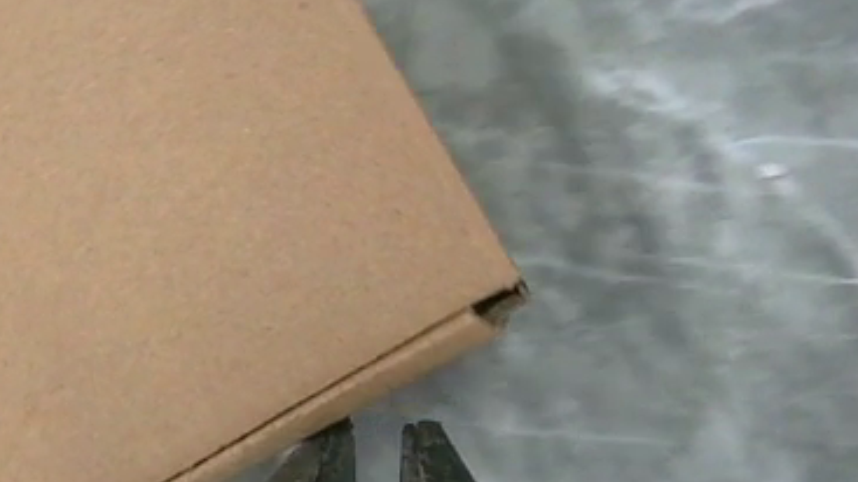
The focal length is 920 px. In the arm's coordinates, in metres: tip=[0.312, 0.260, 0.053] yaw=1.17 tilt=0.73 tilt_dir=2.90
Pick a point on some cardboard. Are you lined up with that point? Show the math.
Cardboard: at (54, 193)
Spot straight below the gripper: (425, 376)
Gap right in the picture ≈ -0.050 m
Gap up in the picture ≈ 0.038 m
Picture right, in the arm's axes = (cos(yaw), sin(yaw)) = (cos(1.17), sin(1.17)) = (0.390, 0.921)
Picture up, in the arm's axes = (-sin(yaw), cos(yaw)) = (-0.921, 0.390)
Move = gap right × picture right + gap up × picture up = -0.050 × (0.390, 0.921) + 0.038 × (-0.921, 0.390) = (-0.054, -0.031) m
Goal = tip + move = (0.312, 0.260) + (-0.054, -0.031) = (0.258, 0.229) m
Distance to move = √((-0.054)² + (-0.031)²) = 0.062 m
Lined up (within 0.02 m)? 0.062 ≥ 0.02, so no
